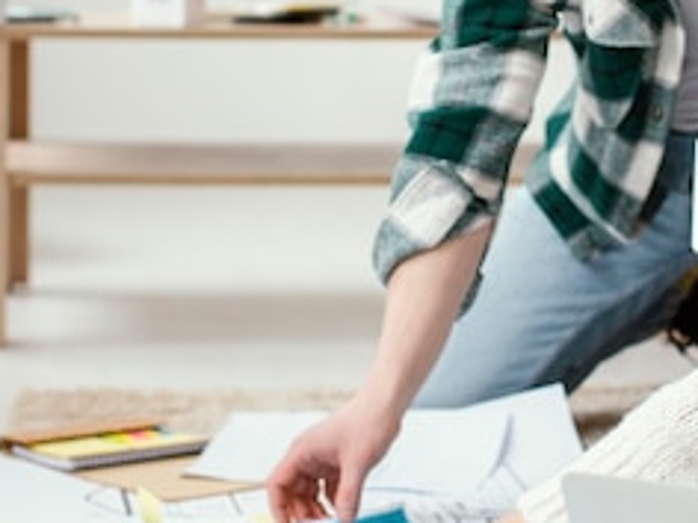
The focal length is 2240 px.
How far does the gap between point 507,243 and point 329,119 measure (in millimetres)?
3005

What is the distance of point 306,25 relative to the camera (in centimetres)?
349

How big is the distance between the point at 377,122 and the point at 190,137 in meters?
0.46

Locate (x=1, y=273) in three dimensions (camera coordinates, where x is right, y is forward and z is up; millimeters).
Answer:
(-509, 3367, -16)

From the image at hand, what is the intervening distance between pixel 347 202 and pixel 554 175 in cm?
289

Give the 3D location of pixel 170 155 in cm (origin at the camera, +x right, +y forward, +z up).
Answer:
(-28, 358, 17)

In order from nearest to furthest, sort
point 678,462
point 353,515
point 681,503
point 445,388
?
point 681,503 → point 678,462 → point 353,515 → point 445,388

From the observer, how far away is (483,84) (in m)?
2.09

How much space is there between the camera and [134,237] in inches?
186

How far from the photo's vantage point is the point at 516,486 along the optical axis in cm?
216

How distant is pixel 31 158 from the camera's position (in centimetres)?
350

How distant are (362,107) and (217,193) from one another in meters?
0.41

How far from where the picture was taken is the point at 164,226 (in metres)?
4.93

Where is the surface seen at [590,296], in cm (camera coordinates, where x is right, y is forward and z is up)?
(26, 244, -4)

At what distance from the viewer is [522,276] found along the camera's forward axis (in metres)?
2.48

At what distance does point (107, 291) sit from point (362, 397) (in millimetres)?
2147

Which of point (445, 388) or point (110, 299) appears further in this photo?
point (110, 299)

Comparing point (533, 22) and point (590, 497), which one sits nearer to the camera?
point (590, 497)

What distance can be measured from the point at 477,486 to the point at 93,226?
2842 mm

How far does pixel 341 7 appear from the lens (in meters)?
3.73

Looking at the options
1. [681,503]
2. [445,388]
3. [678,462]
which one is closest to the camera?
[681,503]

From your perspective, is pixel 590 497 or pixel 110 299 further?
pixel 110 299

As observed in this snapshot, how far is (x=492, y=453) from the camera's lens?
2.26m
